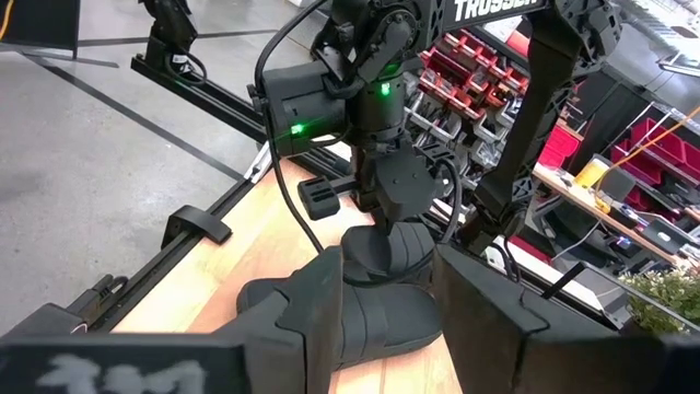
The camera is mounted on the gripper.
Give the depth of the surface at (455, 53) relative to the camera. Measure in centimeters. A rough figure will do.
206

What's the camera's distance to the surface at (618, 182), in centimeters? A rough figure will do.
258

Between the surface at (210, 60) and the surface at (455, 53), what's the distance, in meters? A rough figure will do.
1.88

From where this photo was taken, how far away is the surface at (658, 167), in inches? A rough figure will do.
143

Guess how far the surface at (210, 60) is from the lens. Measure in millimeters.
2780

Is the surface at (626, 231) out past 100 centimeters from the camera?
Yes

